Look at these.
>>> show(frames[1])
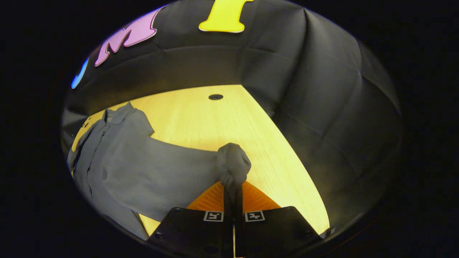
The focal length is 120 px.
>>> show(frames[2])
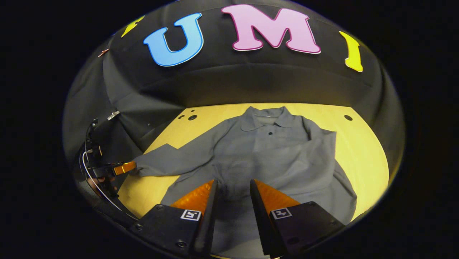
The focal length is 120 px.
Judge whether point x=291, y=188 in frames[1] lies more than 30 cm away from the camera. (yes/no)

No

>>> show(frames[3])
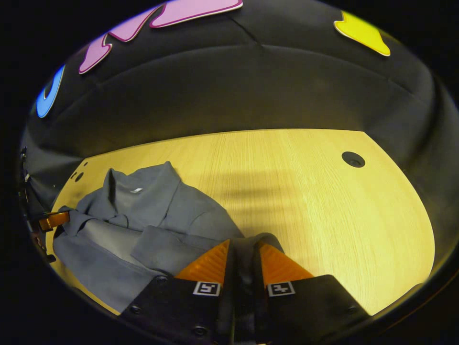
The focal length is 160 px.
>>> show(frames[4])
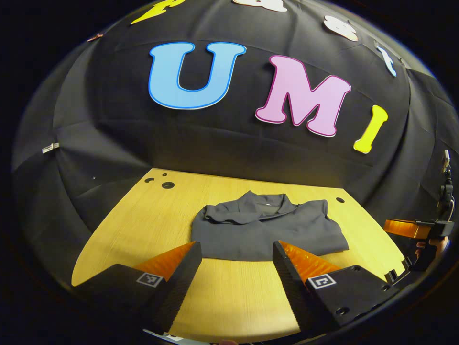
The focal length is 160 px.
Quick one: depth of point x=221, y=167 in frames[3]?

Roughly 26.4 cm from the viewpoint.

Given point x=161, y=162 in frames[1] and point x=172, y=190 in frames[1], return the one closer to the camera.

Point x=172, y=190 in frames[1], by the look of it.

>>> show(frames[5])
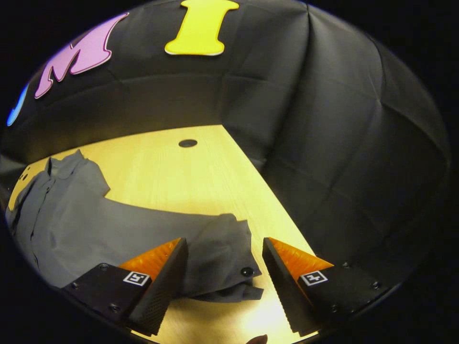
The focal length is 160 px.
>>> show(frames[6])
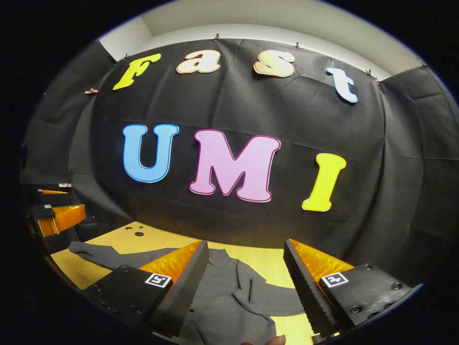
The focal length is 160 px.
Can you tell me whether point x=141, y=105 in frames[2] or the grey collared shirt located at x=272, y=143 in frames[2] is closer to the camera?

It's the grey collared shirt located at x=272, y=143 in frames[2].

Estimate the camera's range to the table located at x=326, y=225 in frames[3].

Roughly 14.7 cm from the viewpoint.

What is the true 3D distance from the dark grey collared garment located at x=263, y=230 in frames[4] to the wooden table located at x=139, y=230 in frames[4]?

Somewhere around 37.7 cm.

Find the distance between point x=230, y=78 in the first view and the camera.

Point x=230, y=78 in the first view sits about 45.7 cm away.

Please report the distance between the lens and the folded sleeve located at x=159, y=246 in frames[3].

Its depth is about 16.0 cm.

